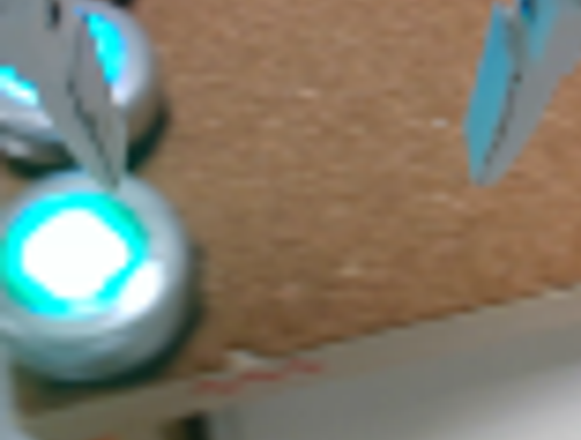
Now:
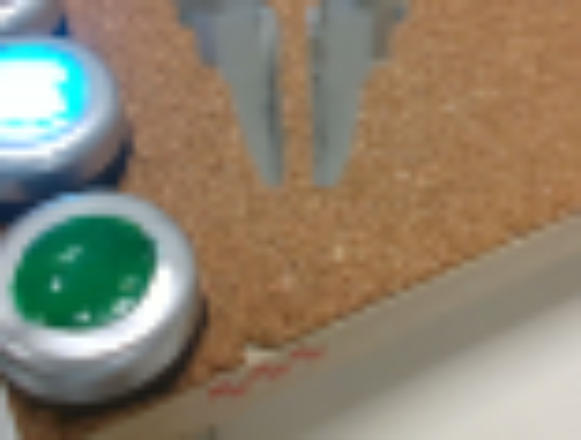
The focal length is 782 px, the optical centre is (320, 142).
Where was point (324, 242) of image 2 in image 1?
[337, 257]
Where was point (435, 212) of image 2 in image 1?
[469, 245]
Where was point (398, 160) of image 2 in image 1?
[440, 180]
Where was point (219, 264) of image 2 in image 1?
[226, 261]
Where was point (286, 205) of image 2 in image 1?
[310, 209]
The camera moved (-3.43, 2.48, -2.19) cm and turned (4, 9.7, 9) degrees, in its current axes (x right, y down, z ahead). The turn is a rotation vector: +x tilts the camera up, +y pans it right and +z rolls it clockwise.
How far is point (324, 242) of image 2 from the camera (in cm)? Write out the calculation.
Match in image 1: (337, 257)
Lens distortion: small
Corrected for the turn = (337, 257) rotated by (-4, -9.7, -9) degrees = (226, 321)
Disparity in x = 226 - 324 = -98 px
Pixels from centre = 226 - 320 = -94 px
Depth = (focal length · move right - pixels from centre · move ahead) / disparity = (782 · (-3.43) - (-94) · (-2.19)) / (-98) = (-2682.26 - 205.86) / (-98) = -2888.12 / (-98) = 29.5 cm
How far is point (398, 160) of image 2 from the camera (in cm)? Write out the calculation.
Match in image 1: (440, 180)
Lens distortion: small
Corrected for the turn = (440, 180) rotated by (-4, -9.7, -9) degrees = (316, 225)
Disparity in x = 316 - 398 = -82 px
Pixels from centre = 316 - 320 = -4 px
Depth = (focal length · move right - pixels from centre · move ahead) / disparity = (782 · (-3.43) - (-4) · (-2.19)) / (-82) = (-2682.26 - 8.76) / (-82) = -2691.02 / (-82) = 32.8 cm
